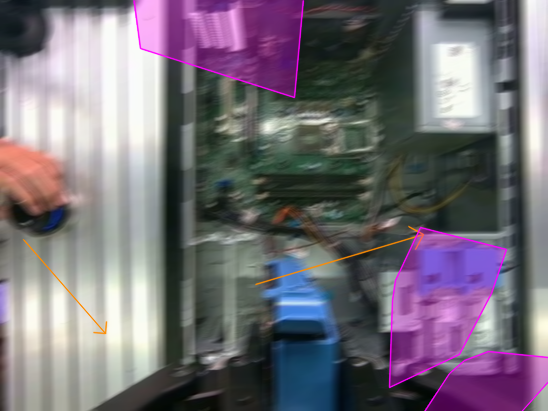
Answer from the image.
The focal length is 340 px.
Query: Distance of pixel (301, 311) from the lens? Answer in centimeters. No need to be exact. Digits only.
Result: 12
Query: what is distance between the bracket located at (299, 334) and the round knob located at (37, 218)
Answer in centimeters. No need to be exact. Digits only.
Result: 45
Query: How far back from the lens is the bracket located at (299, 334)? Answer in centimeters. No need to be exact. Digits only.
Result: 12
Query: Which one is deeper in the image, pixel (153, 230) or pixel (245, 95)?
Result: pixel (153, 230)
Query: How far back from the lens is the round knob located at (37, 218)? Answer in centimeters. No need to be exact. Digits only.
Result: 44
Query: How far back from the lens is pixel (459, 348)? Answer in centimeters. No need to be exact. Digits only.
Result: 34
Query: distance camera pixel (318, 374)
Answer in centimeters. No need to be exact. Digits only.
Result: 12
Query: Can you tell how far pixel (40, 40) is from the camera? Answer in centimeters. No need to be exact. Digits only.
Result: 50
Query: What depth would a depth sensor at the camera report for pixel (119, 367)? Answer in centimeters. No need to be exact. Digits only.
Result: 49
